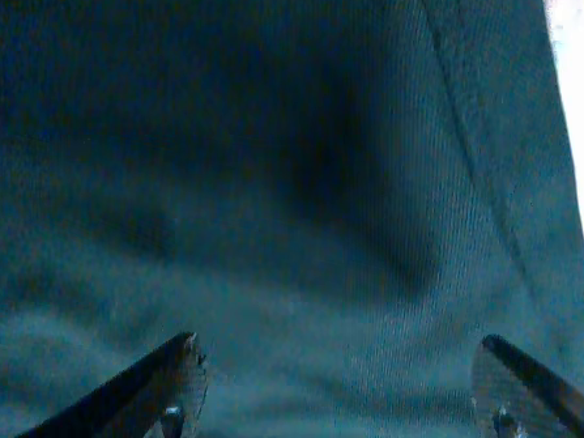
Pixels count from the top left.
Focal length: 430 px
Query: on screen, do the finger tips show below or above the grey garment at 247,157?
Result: below
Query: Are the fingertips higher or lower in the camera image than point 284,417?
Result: higher
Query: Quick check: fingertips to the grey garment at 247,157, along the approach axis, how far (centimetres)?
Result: 3
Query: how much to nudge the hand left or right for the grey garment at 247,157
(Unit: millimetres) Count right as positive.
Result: -23
